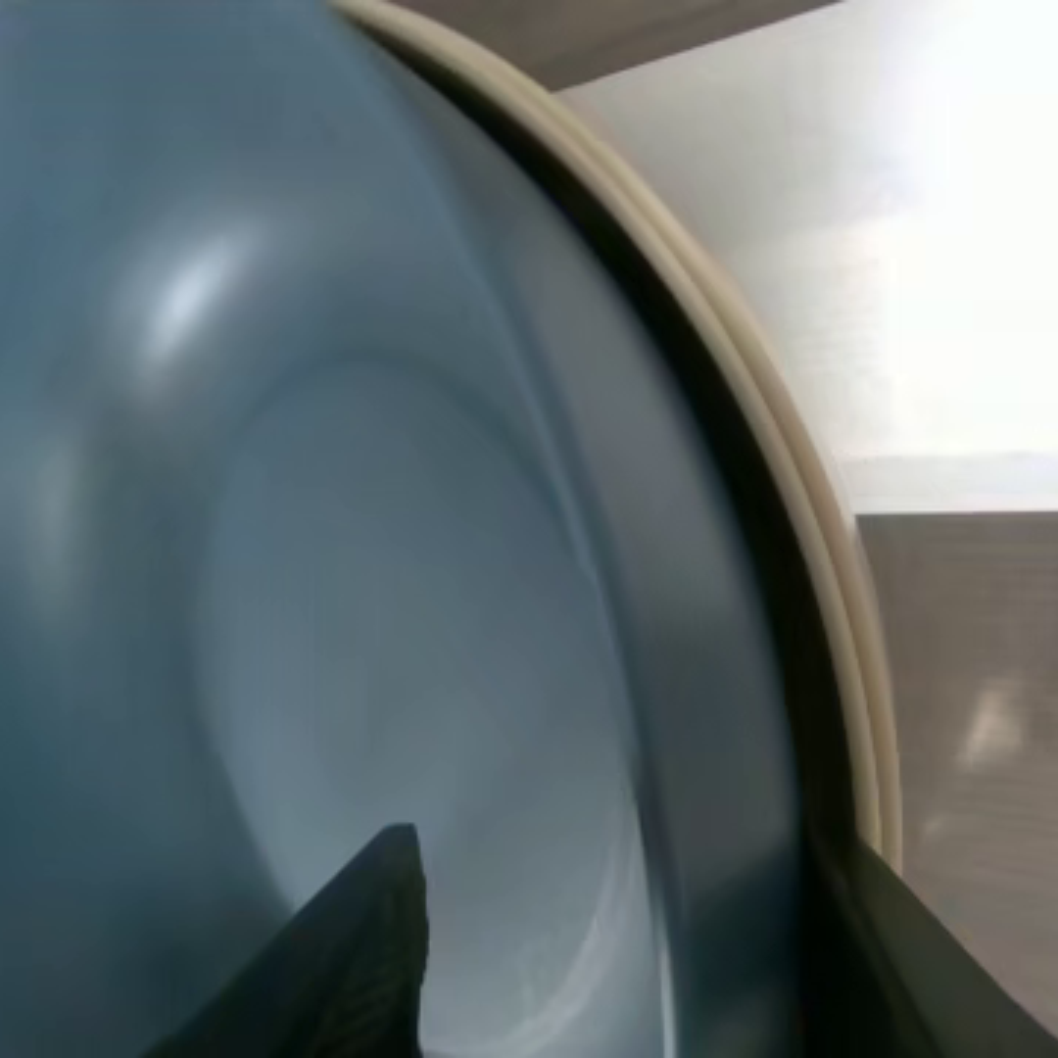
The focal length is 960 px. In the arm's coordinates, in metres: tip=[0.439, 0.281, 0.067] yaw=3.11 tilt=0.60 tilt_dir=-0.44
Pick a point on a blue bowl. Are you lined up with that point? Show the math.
Blue bowl: at (312, 589)
Spot straight below the gripper: (824, 669)
Error right in the picture: about -0.086 m
Error up in the picture: about 0.006 m
Picture right, in the arm's axes = (cos(yaw), sin(yaw)) = (cos(3.11), sin(3.11)) = (-1.000, 0.032)
Picture up, in the arm's axes = (-sin(yaw), cos(yaw)) = (-0.032, -1.000)
Move = error right * picture right + error up * picture up = -0.086 * (-1.000, 0.032) + 0.006 * (-0.032, -1.000) = (0.086, -0.009) m
New position = tip + move = (0.439, 0.281) + (0.086, -0.009) = (0.525, 0.272) m
Distance to move = sqrt(0.086^2 + (-0.009)^2) = 0.086 m
Lined up (within 0.02 m)? 0.086 >= 0.02, so no
